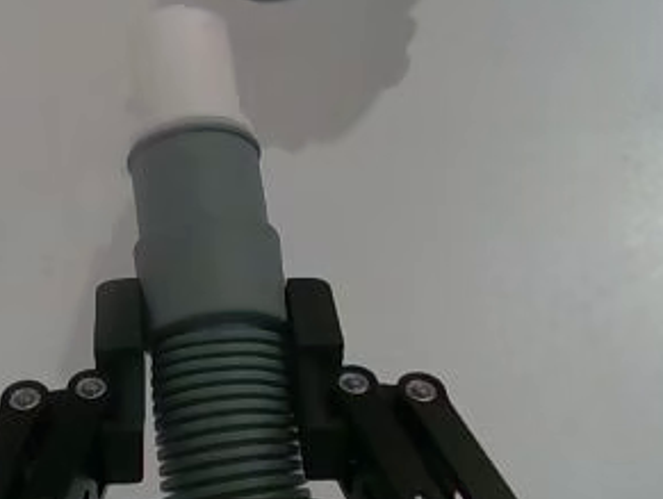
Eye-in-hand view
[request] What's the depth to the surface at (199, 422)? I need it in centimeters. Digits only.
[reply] 14.6
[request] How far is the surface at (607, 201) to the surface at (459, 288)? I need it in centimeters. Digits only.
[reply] 6.1
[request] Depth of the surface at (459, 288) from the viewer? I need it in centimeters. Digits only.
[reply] 28.4
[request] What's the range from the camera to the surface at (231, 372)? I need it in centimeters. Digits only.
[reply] 14.8
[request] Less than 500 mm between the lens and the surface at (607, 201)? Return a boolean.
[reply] True
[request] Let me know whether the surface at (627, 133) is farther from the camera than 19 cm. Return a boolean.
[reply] True
